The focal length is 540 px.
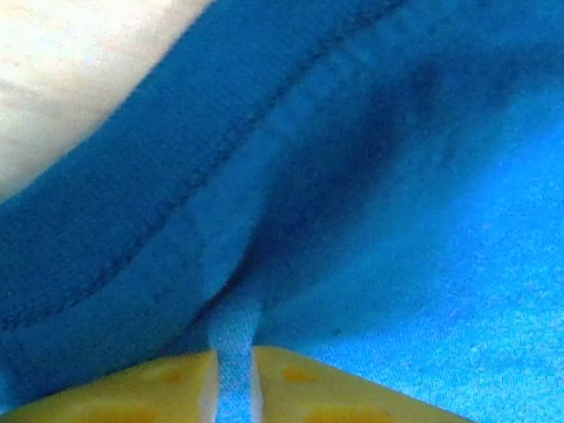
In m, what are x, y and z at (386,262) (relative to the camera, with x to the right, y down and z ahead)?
(0.019, 0.009, 0.100)

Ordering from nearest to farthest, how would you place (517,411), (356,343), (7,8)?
(7,8) < (356,343) < (517,411)

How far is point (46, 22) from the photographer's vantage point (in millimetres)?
59

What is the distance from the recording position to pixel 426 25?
0.276ft

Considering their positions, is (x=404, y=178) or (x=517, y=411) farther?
(x=517, y=411)

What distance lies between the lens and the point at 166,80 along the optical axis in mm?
74

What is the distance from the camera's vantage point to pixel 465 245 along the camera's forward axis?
4.22 inches

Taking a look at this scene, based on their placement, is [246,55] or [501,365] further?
[501,365]

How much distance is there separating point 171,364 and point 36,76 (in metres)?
0.045

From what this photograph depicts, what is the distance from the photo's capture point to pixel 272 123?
8.0 centimetres

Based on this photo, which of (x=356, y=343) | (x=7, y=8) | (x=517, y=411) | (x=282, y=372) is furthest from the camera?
(x=517, y=411)

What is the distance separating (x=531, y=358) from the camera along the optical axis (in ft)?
0.404

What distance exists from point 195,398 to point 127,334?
0.054 feet

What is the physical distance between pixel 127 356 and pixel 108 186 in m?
0.028

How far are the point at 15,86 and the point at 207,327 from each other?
4.8cm

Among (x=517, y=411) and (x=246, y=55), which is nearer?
(x=246, y=55)

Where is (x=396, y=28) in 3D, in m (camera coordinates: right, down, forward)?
(0.017, -0.028, 0.082)

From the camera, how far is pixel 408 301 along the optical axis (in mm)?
106

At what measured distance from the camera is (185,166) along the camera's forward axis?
0.078m

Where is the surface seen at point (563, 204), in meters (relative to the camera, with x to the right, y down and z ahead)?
(0.055, -0.002, 0.111)

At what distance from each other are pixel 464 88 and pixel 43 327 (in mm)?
76

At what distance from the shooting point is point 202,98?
0.076 meters

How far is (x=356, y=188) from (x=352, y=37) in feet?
0.080
